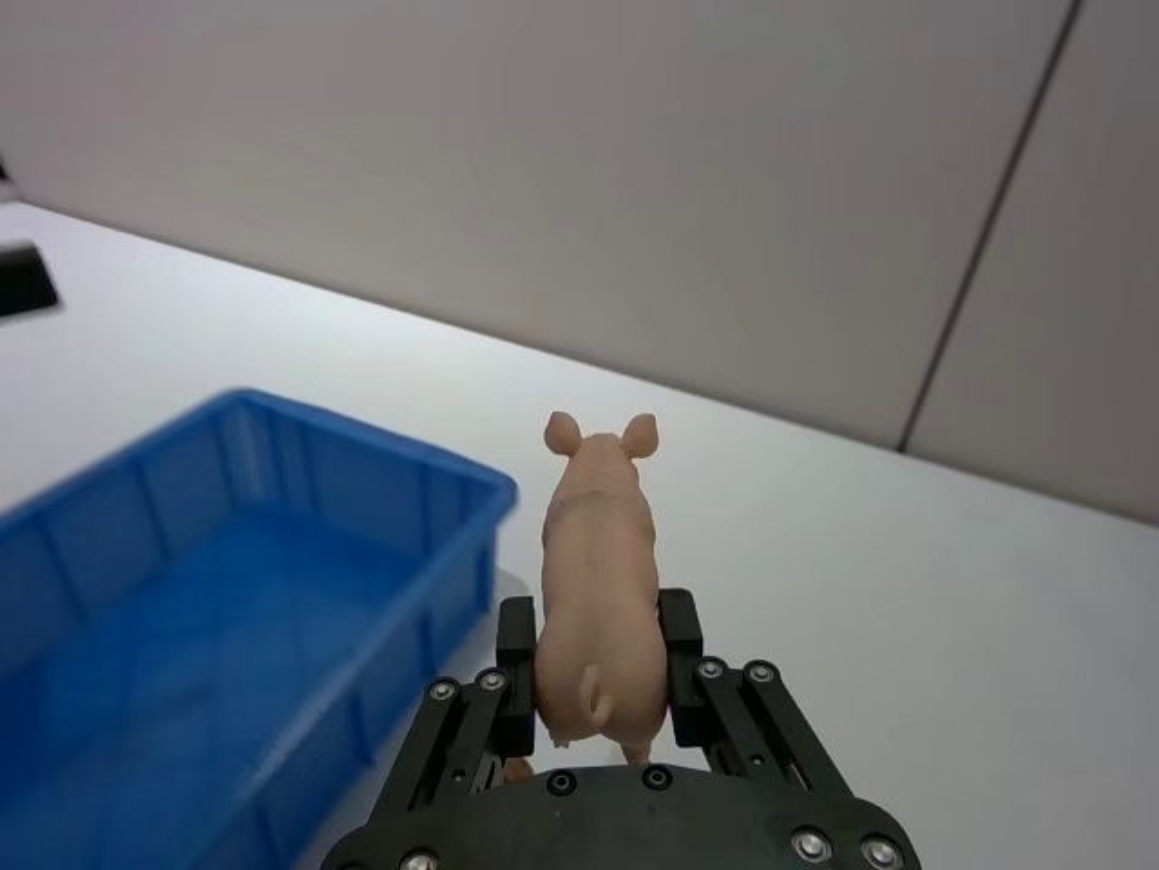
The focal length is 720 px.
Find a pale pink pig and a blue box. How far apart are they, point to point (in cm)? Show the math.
Pale pink pig: pixel (602, 662), depth: about 14.4 cm
Blue box: pixel (236, 599), depth: about 35.1 cm
Gap across the image: about 17.7 cm
Depth gap = 35.1 - 14.4 = 20.7 cm
Distance = sqrt(gap across the image^2 + depth gap^2) = sqrt(17.7^2 + 20.7^2) = 27.2 cm
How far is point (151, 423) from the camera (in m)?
0.480
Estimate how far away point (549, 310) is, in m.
0.598
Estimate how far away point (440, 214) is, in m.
0.594
